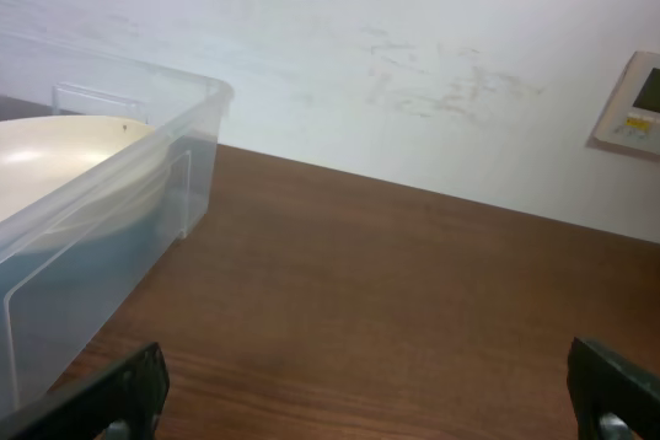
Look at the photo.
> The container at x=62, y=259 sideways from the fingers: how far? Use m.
Left by 0.162 meters
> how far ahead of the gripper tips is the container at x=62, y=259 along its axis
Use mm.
113 millimeters
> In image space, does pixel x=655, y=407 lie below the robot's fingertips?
Yes
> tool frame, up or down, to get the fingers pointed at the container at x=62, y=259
Down
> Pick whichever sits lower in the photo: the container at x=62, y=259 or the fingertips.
The fingertips
